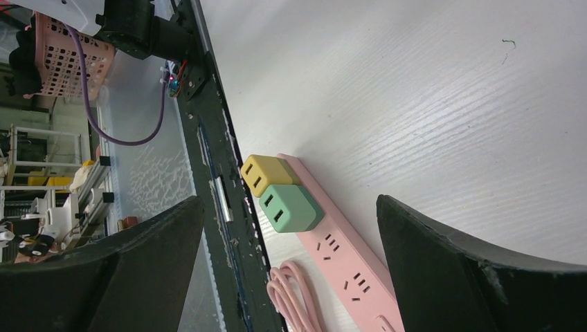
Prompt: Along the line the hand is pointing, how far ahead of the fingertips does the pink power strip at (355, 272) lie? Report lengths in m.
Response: Approx. 0.008m

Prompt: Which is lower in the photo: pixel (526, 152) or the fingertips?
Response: The fingertips

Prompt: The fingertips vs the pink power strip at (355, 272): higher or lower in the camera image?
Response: Higher

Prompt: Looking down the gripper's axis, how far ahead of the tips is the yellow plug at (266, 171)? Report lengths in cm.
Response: Approx. 8.9cm

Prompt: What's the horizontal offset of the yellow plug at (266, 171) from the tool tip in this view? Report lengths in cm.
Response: Left by 2.2cm

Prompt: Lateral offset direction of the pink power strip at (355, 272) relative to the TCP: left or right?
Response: Right

